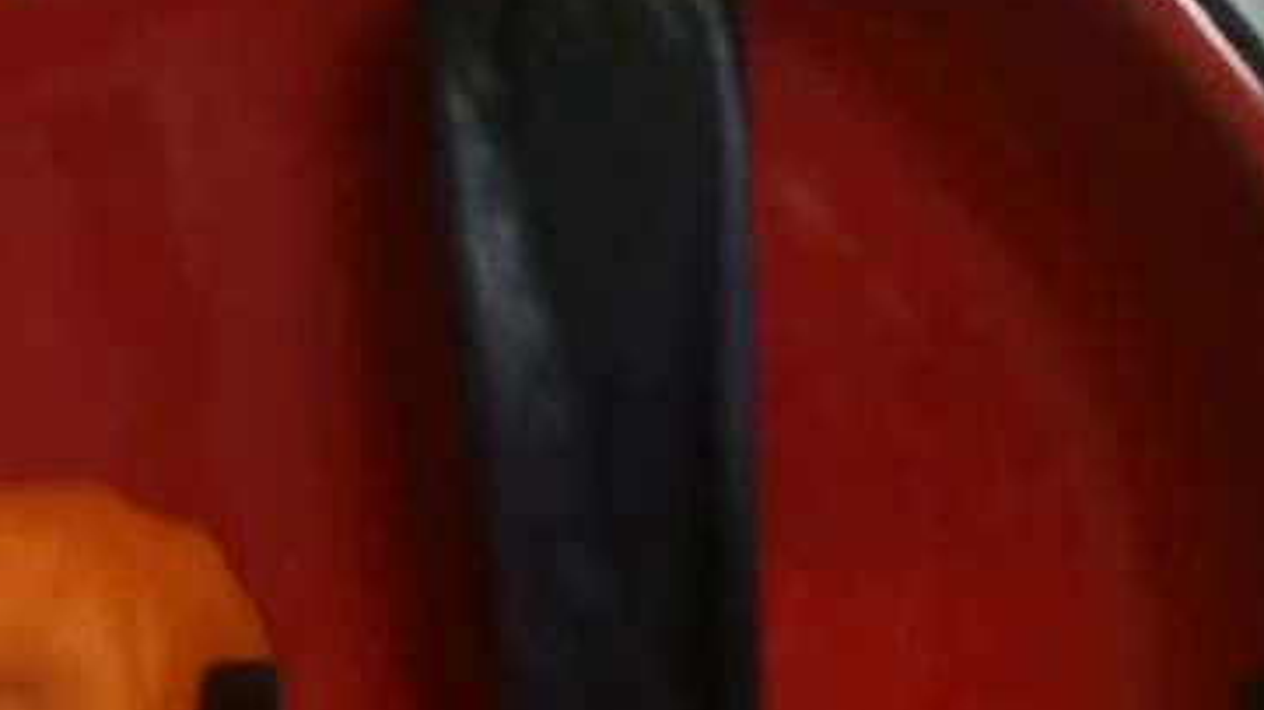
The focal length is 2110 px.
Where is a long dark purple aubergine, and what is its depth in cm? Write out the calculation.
Position in the image: (589, 379)
Endpoints: (474, 447), (753, 419)
Span in the image = √((753 - 474)² + (447 - 419)²) = 280 px
Actual span ≈ 3.3 cm
Depth = focal length × actual span / span in the image = 2110 × 3.3 / 280 = 24.9 cm
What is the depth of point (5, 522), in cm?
23.5
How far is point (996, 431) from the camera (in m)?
0.266
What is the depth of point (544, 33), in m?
0.253
